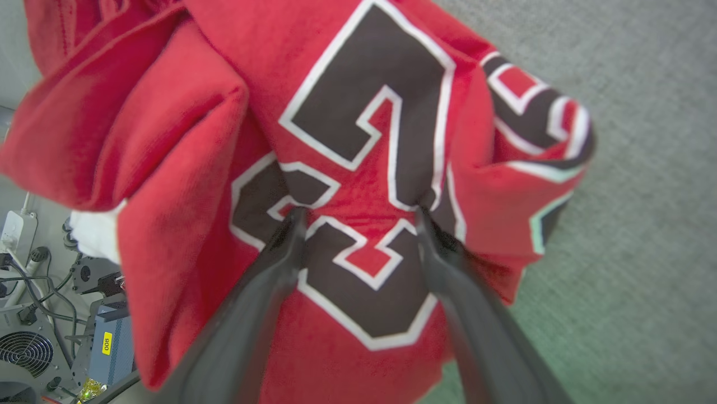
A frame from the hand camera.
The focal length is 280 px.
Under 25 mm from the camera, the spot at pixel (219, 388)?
no

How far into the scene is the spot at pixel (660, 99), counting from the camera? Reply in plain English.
From the viewpoint of this photo, the spot at pixel (660, 99) is 73 mm away.

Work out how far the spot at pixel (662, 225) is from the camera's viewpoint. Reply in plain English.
The spot at pixel (662, 225) has a depth from the camera of 71 mm.

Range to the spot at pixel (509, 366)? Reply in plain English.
Seen from the camera, the spot at pixel (509, 366) lies at a depth of 56 mm.

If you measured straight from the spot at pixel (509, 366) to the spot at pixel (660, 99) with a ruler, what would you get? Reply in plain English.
The real-world distance between the spot at pixel (509, 366) and the spot at pixel (660, 99) is approximately 85 mm.

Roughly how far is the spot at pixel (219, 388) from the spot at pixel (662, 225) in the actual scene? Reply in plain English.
Measured in 3D, the distance from the spot at pixel (219, 388) to the spot at pixel (662, 225) is 117 mm.

